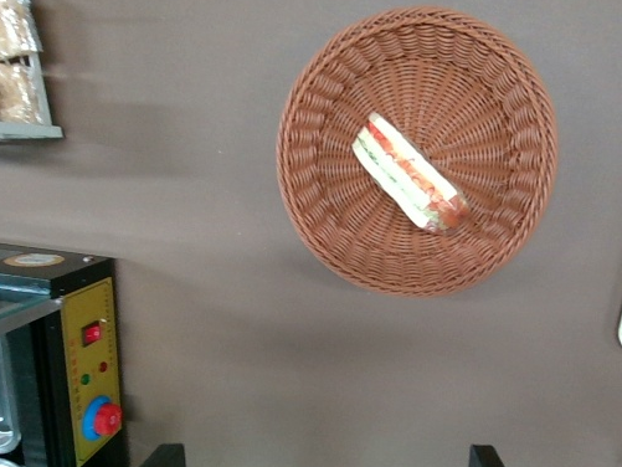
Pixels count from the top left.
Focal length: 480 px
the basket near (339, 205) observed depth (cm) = 57.0
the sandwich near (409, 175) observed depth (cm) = 46.8
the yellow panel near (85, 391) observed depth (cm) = 60.4
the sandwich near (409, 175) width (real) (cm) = 4.8
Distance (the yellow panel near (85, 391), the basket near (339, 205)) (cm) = 39.7
